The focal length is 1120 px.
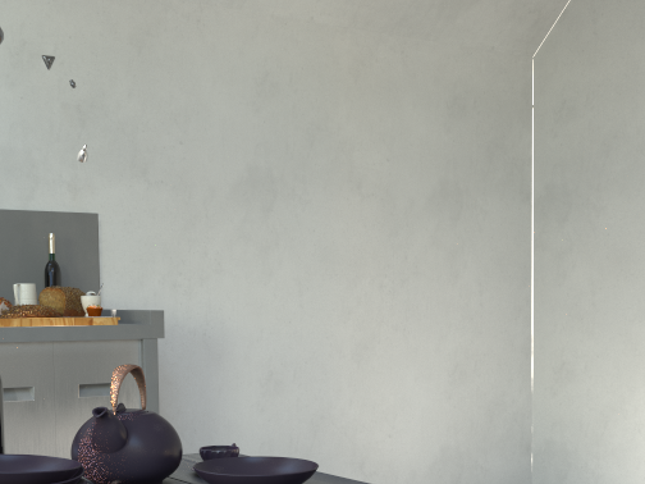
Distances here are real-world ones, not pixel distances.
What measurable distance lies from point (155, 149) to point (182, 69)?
36 cm

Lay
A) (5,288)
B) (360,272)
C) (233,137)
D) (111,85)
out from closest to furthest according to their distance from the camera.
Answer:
(5,288) < (111,85) < (233,137) < (360,272)

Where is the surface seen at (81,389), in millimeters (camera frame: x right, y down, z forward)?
(-843, 513, 3846)

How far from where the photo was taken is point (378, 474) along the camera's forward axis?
5.20 meters

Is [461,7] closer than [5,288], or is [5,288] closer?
[5,288]

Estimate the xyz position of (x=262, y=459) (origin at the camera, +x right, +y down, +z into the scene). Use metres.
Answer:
(-0.12, 0.41, 2.11)

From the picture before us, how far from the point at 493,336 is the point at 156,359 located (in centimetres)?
223

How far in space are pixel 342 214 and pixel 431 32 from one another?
3.32 ft

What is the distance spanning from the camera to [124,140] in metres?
4.56

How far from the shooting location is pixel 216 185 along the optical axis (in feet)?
15.7

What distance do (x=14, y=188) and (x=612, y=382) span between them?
2907 millimetres

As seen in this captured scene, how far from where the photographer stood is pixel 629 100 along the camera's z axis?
5359 millimetres

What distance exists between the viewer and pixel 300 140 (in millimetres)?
5039

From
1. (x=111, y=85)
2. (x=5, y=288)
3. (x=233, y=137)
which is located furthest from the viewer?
(x=233, y=137)

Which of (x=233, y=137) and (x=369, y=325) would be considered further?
(x=369, y=325)

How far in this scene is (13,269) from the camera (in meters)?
4.25

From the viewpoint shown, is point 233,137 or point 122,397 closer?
point 122,397

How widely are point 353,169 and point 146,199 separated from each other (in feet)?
3.49

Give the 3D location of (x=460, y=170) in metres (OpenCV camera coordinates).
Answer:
(0.68, -0.34, 5.57)

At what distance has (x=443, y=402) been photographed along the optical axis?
17.9 feet

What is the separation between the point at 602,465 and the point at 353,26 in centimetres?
239

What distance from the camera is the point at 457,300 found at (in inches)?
218

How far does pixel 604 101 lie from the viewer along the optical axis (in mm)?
5477
